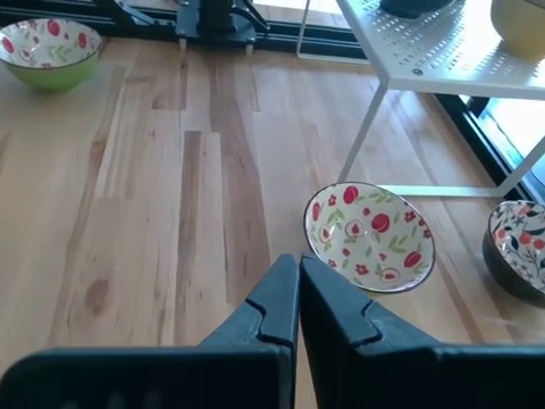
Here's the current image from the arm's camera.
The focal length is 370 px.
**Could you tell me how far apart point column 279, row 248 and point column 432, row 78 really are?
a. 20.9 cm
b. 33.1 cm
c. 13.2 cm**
a

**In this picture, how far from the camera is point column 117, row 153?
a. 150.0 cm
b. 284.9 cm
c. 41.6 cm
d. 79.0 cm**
c

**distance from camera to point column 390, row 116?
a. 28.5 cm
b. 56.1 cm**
b

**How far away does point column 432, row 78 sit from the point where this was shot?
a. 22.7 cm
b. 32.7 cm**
b

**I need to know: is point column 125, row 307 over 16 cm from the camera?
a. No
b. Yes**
b

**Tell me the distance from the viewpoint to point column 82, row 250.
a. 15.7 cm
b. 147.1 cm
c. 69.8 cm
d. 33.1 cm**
d

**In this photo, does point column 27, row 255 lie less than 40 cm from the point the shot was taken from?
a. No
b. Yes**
b

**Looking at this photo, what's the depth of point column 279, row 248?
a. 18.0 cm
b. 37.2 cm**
b

